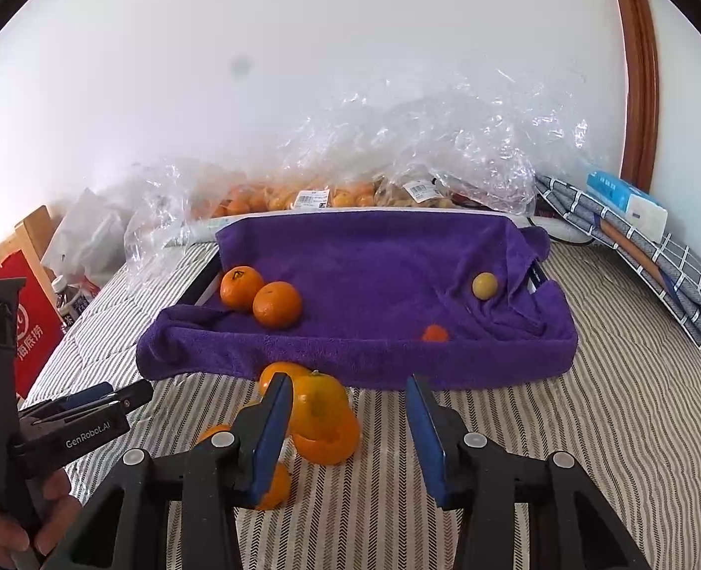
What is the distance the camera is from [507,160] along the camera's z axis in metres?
0.340

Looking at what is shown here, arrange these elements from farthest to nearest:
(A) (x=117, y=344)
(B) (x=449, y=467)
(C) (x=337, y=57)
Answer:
(C) (x=337, y=57) > (A) (x=117, y=344) > (B) (x=449, y=467)

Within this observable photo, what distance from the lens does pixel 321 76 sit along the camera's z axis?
0.420 meters

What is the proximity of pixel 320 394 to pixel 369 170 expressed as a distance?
1.268 ft

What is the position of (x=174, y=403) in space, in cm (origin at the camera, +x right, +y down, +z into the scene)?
(-14.1, 9.2, 20.2)

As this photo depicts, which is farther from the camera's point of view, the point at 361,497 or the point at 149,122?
the point at 149,122

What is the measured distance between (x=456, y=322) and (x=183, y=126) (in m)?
0.575

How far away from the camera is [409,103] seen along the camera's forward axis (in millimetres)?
416

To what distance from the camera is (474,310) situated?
0.246 meters

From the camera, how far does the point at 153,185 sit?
32.4cm

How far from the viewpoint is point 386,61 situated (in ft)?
1.307

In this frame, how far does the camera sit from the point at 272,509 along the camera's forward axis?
137 millimetres

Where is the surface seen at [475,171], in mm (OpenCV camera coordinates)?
(170, -157, 376)

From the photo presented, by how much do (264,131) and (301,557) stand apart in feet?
1.821

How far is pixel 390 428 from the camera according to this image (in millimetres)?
179

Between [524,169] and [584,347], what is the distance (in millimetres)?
231

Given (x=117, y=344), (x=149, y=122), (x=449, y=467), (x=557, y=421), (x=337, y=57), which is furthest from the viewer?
(x=149, y=122)

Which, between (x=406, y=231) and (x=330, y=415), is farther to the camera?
(x=406, y=231)

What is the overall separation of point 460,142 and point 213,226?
0.374m

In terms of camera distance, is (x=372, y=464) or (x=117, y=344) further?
(x=117, y=344)

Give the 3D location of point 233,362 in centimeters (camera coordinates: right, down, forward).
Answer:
(-8.9, 5.8, 21.7)

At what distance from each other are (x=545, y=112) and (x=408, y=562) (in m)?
0.431

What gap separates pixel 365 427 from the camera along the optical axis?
182 millimetres
